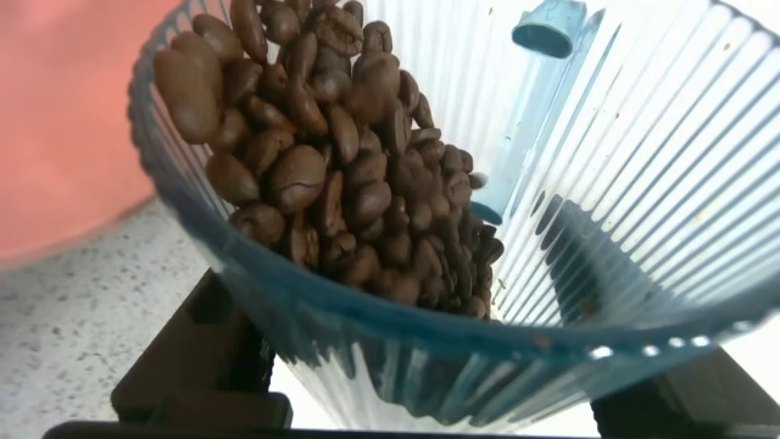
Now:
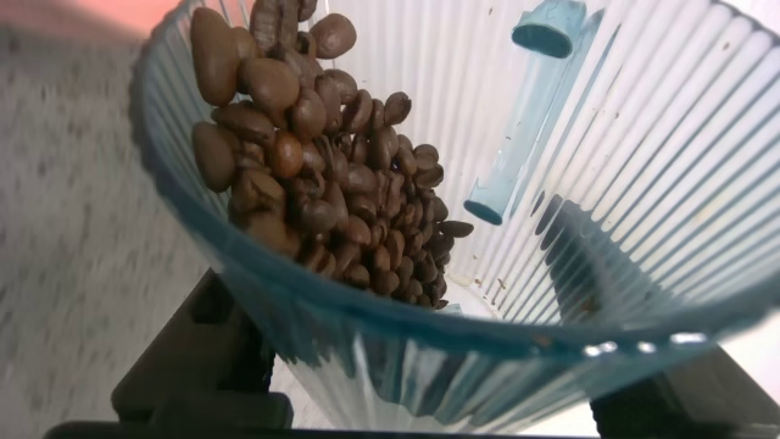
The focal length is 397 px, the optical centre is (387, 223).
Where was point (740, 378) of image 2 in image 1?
on the gripper
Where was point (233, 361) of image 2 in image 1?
on the gripper
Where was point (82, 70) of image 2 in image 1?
out of view
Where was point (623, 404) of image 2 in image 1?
on the gripper
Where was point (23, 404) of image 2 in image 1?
out of view
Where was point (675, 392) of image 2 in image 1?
on the gripper
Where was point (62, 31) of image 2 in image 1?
out of view
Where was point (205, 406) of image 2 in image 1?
on the gripper
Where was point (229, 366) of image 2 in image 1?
on the gripper
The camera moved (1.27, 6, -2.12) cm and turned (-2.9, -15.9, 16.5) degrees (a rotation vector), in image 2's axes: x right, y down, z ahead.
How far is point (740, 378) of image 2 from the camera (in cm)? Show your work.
In image 1: it moves with the camera, so can't triangulate
Depth ~ 6.9 cm
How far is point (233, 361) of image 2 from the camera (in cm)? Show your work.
In image 1: it moves with the camera, so can't triangulate
Depth ~ 7.1 cm
